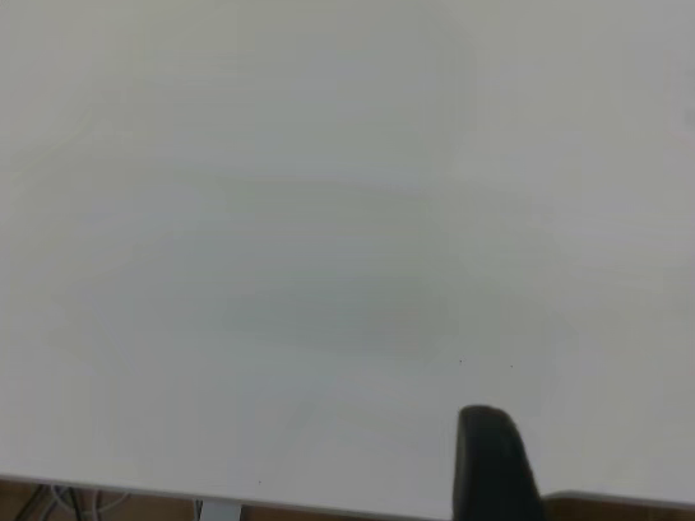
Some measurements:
The estimated depth of the point at <619, 298> from the camera is fifty-two centimetres.
In terms of distance to the camera, between the point at <478, 432> and the point at <316, 237> the larger belongs to the point at <316, 237>.
Between the point at <179, 0> and the point at <123, 356>, the one more in the foreground is the point at <123, 356>.
The point at <170, 49> appears at a camera distance of sixty-two centimetres.
In camera coordinates, the point at <77, 357> has a depth of fifty centimetres.
The distance of the point at <478, 432> from the point at <170, 49> is about fifty-six centimetres.
